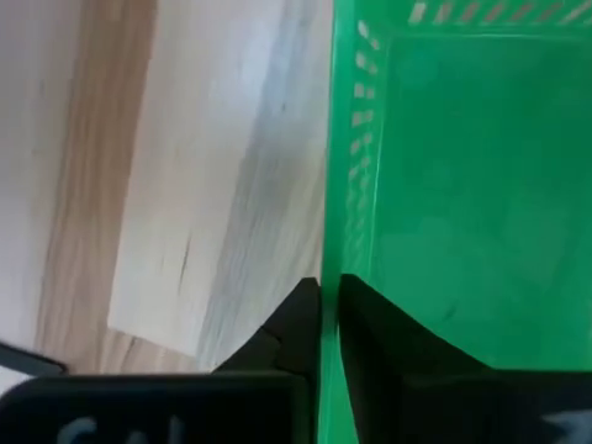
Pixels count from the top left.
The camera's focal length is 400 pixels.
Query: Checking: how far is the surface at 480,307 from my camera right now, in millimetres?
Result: The depth is 159 mm.
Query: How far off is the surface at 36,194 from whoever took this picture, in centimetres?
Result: Depth: 17.0 cm.
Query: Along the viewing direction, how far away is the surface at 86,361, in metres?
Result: Approximately 0.191 m.
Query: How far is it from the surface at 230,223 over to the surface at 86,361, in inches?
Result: Looks like 4.1 in.
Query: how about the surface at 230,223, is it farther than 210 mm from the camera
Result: no
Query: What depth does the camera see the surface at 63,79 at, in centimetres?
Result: Roughly 15.5 cm.
